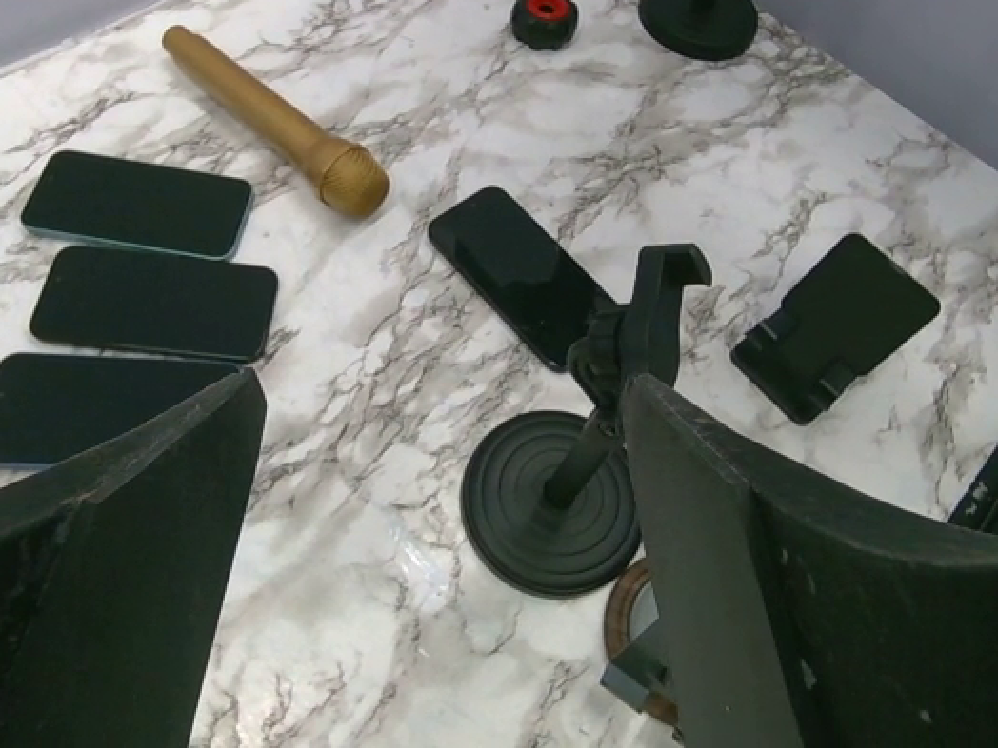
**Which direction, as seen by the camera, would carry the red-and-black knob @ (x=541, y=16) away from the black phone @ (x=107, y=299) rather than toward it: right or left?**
Right

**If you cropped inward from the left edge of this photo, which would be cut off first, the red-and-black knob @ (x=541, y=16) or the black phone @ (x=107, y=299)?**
The black phone

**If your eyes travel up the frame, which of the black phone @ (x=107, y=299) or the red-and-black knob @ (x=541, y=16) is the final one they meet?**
The red-and-black knob

